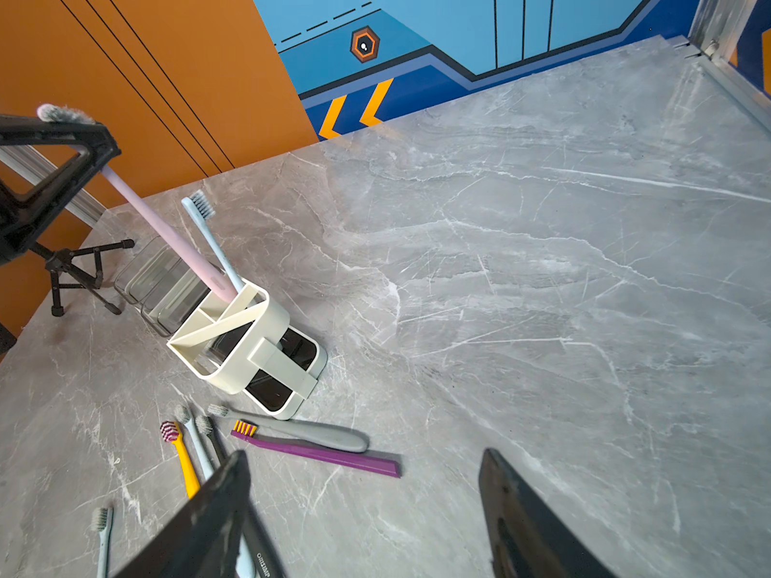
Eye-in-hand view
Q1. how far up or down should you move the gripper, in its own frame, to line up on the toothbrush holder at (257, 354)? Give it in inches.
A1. It's 3.1 in down.

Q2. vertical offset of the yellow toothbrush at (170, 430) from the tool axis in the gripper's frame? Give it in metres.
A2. The gripper should go 0.203 m down.

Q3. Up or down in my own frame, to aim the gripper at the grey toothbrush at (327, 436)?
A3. Go down.

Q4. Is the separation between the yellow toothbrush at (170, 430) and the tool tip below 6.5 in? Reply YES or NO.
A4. NO

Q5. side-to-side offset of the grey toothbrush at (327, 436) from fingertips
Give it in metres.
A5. Best guess: 0.036 m left.

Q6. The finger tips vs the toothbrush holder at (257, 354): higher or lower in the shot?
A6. The finger tips are lower in the shot.

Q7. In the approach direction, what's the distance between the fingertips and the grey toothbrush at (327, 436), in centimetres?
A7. Still 14.8 cm.

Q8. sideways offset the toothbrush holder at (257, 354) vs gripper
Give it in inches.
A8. I'd say 3.5 in left.

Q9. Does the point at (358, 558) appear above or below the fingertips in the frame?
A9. The point at (358, 558) appears below the fingertips in the frame.

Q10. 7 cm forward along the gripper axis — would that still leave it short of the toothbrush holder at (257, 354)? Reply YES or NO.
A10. YES

